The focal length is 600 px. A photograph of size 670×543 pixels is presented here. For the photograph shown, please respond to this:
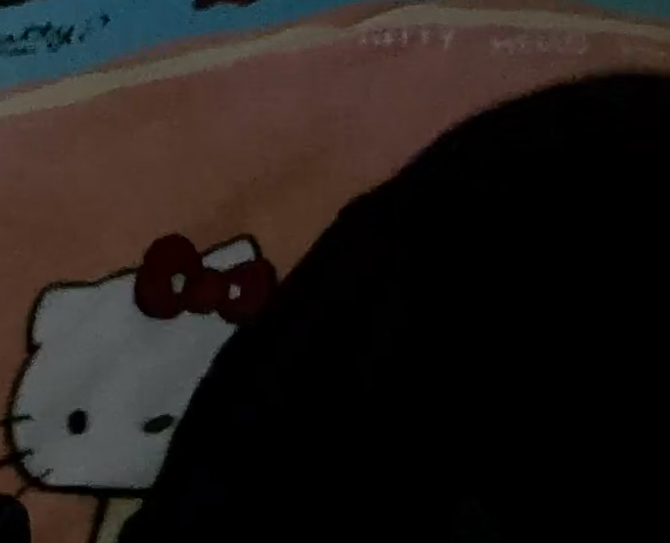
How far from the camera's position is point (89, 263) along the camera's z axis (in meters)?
0.31

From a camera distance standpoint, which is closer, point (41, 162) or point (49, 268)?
point (49, 268)

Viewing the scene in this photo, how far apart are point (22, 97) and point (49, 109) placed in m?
0.05

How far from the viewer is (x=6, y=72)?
1.637 feet

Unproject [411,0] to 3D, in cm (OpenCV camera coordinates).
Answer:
(8.6, -27.9, 57.5)

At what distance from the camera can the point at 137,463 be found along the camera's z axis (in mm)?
223

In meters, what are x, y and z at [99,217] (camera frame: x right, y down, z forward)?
(-0.137, -0.034, 0.334)

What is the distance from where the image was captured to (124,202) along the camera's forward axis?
0.34 meters

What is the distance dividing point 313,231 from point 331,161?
0.07 m

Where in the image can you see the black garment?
(545, 458)

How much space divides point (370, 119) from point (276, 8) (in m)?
0.23

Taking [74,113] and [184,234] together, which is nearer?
[184,234]

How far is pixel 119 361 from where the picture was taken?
0.858 ft

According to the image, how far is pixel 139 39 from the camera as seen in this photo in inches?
20.84

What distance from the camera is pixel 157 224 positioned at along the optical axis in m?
0.33

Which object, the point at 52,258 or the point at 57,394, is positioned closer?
the point at 57,394

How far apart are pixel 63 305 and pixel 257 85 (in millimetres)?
244

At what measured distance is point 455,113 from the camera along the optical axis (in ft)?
1.40
